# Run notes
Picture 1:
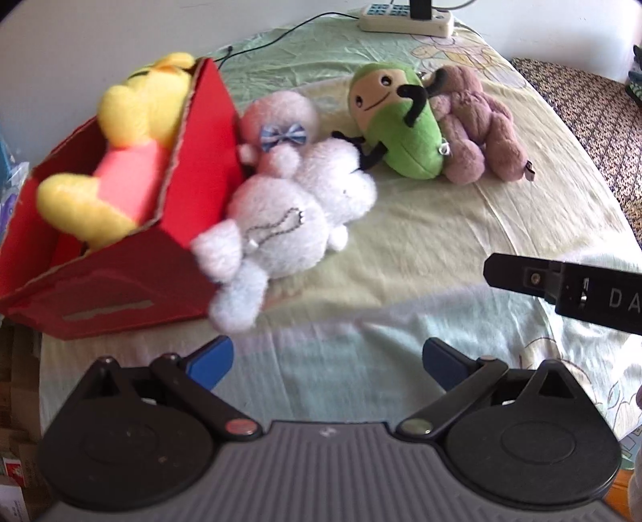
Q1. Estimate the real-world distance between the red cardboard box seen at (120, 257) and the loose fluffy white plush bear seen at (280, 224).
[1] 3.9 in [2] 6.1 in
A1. [1]

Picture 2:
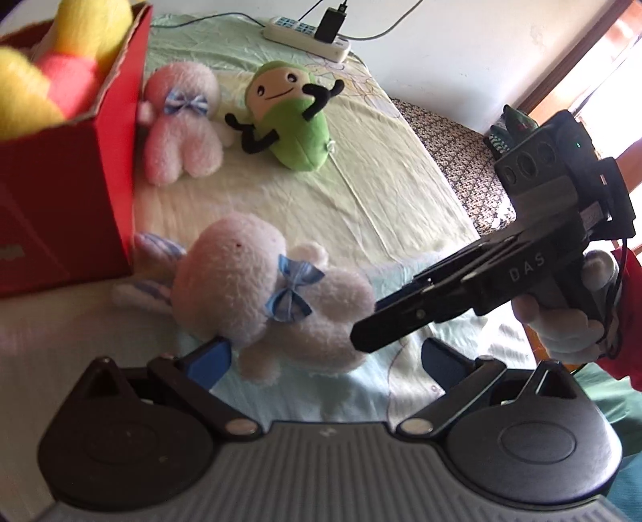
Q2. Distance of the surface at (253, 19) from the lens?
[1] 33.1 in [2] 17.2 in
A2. [2]

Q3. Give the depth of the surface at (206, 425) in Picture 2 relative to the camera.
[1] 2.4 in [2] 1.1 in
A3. [1]

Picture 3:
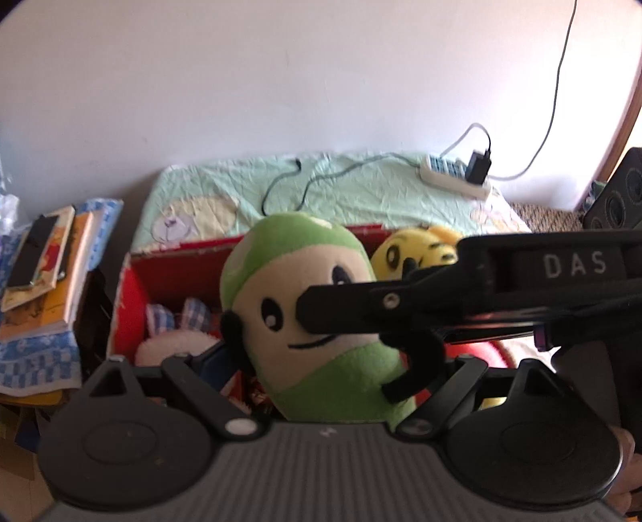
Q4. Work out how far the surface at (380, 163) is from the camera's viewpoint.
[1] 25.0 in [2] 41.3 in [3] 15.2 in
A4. [1]

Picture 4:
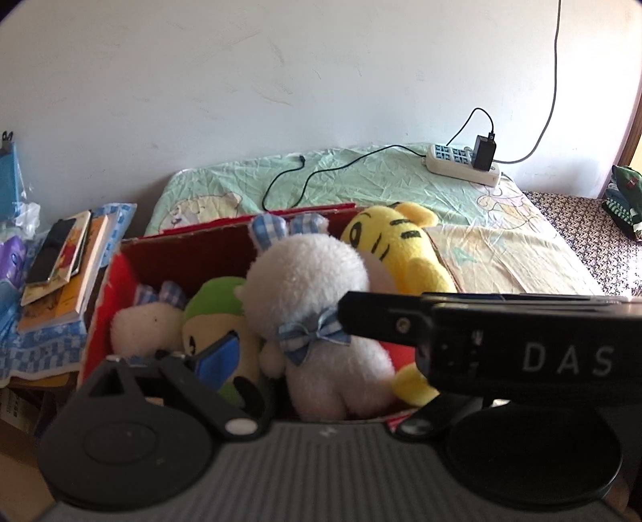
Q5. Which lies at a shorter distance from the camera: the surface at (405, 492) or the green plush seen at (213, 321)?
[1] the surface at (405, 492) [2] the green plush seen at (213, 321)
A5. [1]

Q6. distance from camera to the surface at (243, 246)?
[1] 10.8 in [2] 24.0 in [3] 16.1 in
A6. [1]

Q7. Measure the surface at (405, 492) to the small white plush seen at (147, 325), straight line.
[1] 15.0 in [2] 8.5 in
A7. [2]

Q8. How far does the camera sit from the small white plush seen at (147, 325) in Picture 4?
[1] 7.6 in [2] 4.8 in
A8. [1]

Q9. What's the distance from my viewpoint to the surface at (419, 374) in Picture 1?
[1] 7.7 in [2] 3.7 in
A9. [1]

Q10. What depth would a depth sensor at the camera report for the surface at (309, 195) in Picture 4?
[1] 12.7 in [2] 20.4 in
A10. [2]

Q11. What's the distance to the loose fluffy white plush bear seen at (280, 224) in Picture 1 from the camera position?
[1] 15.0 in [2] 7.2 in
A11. [2]

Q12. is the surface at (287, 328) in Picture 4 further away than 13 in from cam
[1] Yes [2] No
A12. [2]

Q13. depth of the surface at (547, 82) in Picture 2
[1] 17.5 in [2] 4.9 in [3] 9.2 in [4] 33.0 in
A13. [4]

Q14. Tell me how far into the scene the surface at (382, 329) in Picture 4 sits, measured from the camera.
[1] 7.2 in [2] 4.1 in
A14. [2]

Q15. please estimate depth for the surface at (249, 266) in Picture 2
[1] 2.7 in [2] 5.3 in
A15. [2]

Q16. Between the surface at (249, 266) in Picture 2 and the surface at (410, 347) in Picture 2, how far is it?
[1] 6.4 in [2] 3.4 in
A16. [1]

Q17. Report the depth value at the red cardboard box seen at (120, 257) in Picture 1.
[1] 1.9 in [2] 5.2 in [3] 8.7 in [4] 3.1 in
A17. [2]

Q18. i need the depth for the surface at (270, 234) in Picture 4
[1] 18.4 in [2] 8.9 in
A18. [2]

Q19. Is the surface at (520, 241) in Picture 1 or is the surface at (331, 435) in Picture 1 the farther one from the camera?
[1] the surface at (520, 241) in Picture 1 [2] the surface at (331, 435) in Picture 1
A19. [1]

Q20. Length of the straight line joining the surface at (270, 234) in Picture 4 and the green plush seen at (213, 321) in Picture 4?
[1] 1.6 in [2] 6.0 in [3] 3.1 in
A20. [3]

